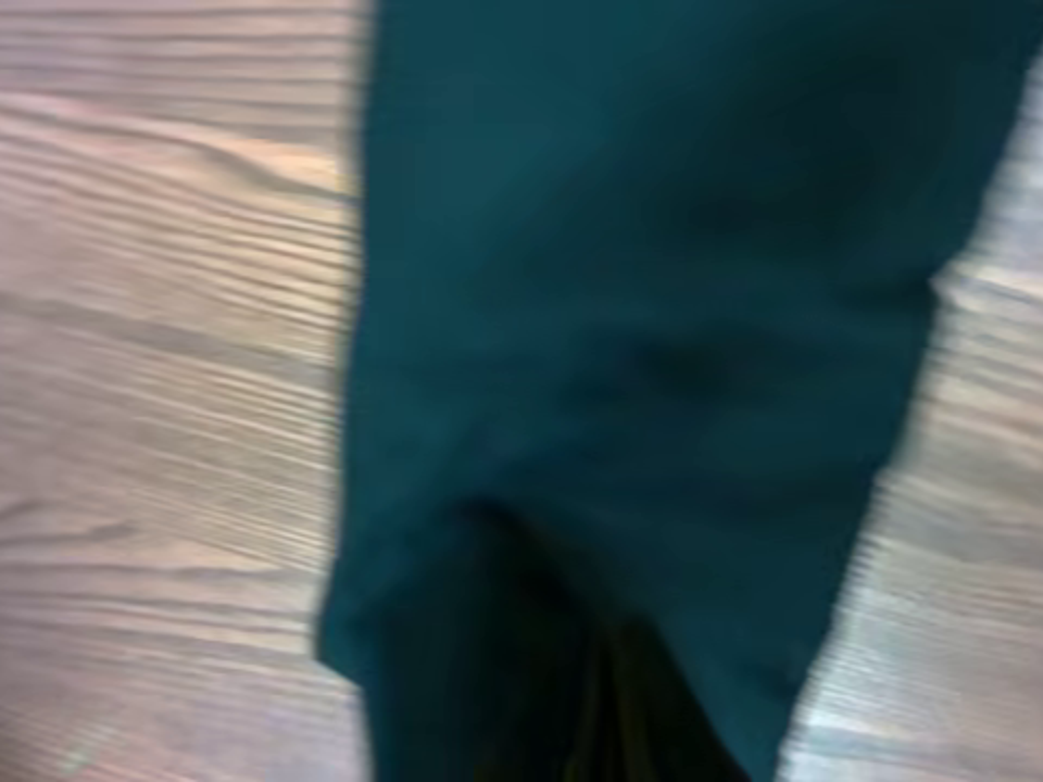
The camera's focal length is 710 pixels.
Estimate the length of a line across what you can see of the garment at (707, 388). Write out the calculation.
Actual size ≈ 18.5 cm
Endpoints: (349, 360), (907, 405)
Size in the image = √((907 − 349)² + (405 − 360)²) = 560 px
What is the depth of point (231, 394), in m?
0.262
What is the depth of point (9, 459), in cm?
29.5
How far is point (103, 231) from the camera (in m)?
0.252
